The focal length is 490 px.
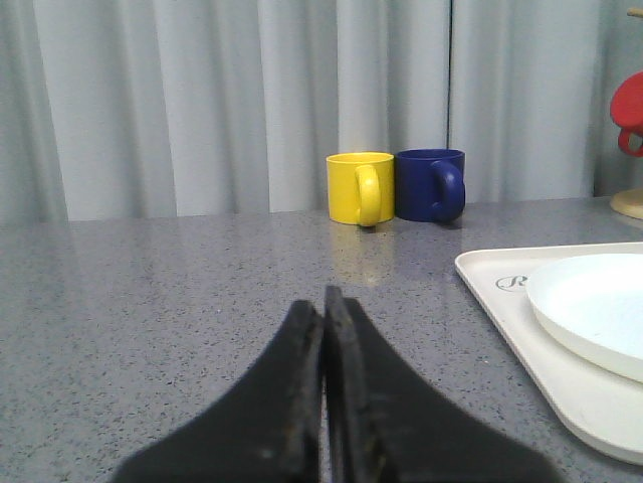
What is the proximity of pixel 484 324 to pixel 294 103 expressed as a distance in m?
0.43

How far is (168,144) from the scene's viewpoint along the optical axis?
0.71 meters

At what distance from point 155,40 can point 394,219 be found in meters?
0.40

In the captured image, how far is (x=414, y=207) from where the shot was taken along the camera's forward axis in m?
0.63

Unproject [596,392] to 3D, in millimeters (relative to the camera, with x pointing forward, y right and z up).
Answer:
(276, 152, -97)

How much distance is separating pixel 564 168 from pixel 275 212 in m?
0.41

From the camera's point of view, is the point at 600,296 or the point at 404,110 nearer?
the point at 600,296

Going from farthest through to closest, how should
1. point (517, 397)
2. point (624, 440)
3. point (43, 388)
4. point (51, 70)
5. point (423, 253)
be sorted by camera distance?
point (51, 70), point (423, 253), point (43, 388), point (517, 397), point (624, 440)

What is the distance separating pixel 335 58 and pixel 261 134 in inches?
5.75

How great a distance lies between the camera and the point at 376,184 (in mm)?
582

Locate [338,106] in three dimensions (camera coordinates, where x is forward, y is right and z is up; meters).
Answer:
(0.691, 0.022, 0.158)

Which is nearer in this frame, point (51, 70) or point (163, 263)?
point (163, 263)

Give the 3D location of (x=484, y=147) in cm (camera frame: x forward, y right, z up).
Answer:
(69.1, 22.7, 10.0)

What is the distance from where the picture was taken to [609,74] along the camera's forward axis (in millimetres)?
664

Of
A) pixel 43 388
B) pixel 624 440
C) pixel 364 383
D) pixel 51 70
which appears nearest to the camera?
pixel 364 383

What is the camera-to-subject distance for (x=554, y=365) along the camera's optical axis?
0.30 metres

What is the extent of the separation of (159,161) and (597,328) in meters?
0.60

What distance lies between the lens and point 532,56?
65.5 cm

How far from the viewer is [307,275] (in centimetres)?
46.9

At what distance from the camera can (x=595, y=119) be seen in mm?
672

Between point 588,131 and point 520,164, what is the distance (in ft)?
0.31

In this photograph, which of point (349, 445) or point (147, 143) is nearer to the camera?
point (349, 445)

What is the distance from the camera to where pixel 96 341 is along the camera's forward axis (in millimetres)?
367
